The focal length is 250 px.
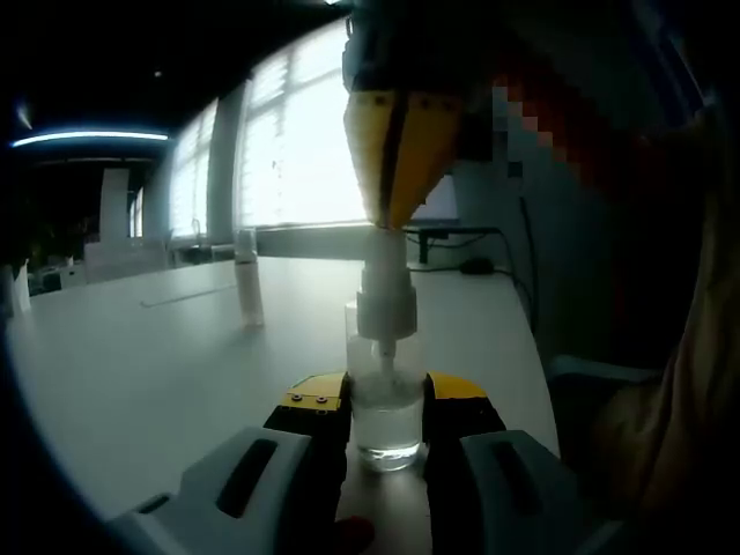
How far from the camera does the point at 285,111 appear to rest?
1665mm

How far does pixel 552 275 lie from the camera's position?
0.925 m

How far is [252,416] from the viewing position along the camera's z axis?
0.120m

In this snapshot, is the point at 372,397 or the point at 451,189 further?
the point at 451,189

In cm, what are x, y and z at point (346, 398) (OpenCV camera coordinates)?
(-1.3, 5.3, 8.8)

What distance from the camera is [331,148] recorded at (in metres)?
1.518

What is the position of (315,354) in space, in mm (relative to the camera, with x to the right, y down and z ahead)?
(-59, 82, 215)

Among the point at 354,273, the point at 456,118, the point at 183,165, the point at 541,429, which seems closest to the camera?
the point at 456,118

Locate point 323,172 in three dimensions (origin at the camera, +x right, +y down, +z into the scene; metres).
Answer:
(-0.377, -0.652, 1.571)

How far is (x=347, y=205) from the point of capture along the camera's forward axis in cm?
152.3

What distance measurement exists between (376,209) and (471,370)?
17.3cm

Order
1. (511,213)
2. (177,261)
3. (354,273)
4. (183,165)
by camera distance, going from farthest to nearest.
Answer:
(183,165) → (177,261) → (511,213) → (354,273)

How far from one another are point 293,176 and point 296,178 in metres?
0.045

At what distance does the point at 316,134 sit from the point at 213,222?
1.568 meters

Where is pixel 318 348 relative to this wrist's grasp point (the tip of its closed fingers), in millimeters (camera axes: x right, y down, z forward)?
(-56, 30, 104)

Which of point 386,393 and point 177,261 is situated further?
point 177,261

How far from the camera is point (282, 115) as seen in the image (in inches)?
66.06

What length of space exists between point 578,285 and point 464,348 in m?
1.061

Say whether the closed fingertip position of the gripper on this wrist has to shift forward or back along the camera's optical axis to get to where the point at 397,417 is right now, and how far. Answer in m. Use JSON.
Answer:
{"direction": "back", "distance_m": 0.039}

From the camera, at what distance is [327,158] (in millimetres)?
1540

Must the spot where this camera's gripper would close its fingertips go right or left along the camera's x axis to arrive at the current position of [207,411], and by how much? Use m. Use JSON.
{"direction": "left", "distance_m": 0.114}

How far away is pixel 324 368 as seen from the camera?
0.191 meters

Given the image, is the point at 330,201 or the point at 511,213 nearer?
the point at 511,213

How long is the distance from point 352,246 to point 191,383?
4.562 ft

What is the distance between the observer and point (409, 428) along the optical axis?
0.087m

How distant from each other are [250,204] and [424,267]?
185.7cm

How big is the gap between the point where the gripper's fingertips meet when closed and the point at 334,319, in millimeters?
194
